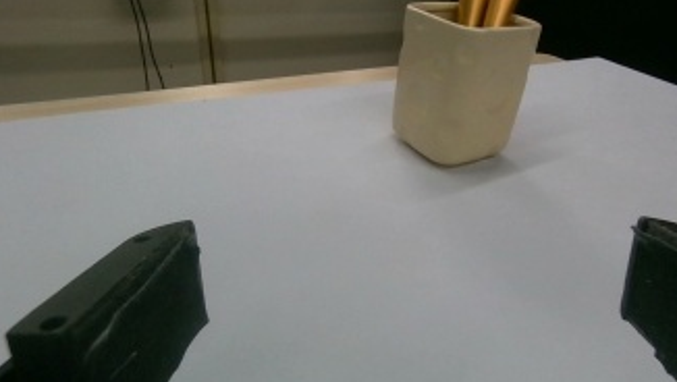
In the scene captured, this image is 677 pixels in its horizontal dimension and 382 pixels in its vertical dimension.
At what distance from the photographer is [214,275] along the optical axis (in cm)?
24.6

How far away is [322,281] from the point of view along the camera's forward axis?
9.64 inches

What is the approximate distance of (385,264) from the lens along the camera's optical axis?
0.848 ft

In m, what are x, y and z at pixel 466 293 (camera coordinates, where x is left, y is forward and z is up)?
(-0.070, 0.241, -0.056)

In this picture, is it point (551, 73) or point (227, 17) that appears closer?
point (551, 73)

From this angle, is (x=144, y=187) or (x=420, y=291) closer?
(x=420, y=291)

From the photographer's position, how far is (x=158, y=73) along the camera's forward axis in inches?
55.70

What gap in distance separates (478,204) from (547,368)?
13.6 centimetres

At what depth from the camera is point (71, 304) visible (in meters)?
0.063

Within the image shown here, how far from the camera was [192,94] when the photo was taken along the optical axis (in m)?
0.510

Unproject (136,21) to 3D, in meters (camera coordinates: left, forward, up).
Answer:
(0.566, 1.320, 0.474)

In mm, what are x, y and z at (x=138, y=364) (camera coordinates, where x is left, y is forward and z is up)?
(31, 70, -27)

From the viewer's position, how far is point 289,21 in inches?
61.21

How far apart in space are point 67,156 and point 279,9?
1.307 meters

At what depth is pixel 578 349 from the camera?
0.695 ft

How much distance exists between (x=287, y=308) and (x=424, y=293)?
73 millimetres

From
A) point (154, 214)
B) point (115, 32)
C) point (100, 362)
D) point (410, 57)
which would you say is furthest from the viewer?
point (115, 32)

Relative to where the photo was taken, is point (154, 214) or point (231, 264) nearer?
point (231, 264)

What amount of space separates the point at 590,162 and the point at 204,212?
32.0cm

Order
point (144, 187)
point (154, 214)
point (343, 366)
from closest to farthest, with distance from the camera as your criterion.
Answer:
point (343, 366) → point (154, 214) → point (144, 187)

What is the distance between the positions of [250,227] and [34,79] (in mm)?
1287

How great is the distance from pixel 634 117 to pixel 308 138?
36.4 cm

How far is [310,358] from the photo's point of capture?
204 millimetres
